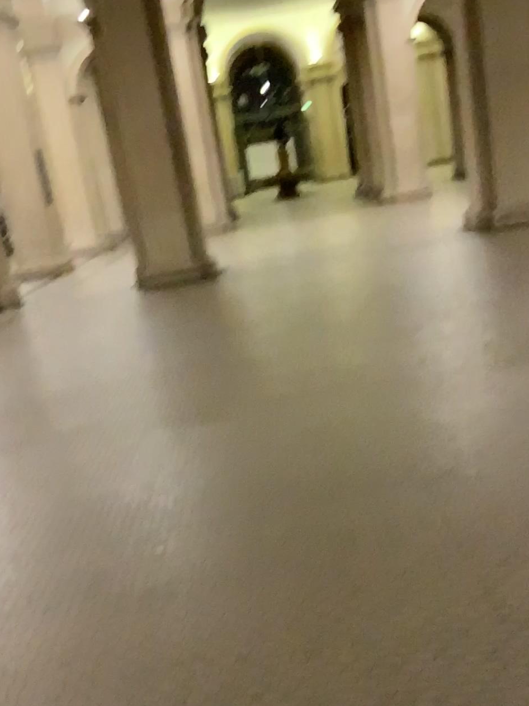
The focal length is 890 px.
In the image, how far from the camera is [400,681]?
219 cm

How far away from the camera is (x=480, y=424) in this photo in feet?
13.4

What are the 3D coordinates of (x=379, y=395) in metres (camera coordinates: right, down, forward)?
(0.62, 0.23, 4.80)

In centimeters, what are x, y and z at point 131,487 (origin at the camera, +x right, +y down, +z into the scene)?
(-60, 61, 404)

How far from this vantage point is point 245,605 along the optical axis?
8.93 ft

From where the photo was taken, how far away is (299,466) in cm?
391

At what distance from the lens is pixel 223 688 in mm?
2285

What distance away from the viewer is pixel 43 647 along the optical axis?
2687 mm

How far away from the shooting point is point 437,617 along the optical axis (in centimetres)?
245

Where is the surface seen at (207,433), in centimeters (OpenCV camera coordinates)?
(-30, 42, 466)

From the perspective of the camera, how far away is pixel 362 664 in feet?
7.51

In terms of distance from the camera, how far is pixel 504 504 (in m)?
3.15
